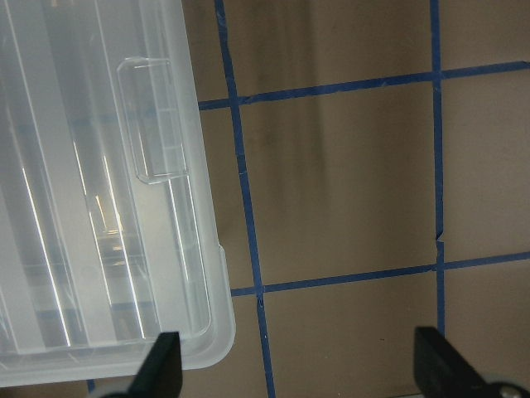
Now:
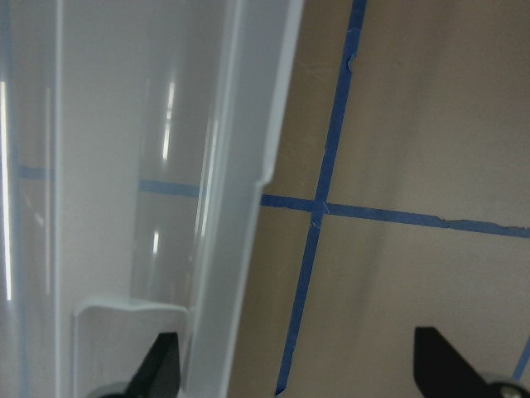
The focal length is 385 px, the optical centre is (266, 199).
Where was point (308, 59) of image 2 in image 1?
out of view
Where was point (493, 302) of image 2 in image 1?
out of view
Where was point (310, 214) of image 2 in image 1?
[431, 82]
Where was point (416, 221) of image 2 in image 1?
[509, 68]
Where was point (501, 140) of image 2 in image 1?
out of view
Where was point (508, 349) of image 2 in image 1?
out of view
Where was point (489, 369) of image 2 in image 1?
out of view
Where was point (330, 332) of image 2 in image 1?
[466, 174]
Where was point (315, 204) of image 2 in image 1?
[434, 74]
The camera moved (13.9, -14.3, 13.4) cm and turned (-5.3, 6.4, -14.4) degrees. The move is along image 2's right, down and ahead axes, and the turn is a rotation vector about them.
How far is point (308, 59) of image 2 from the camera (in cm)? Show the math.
Same point in image 1: out of view, so can't triangulate
Estimated depth ~ 28.1 cm
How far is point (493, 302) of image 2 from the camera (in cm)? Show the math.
Same point in image 1: out of view, so can't triangulate
Estimated depth ~ 36.1 cm
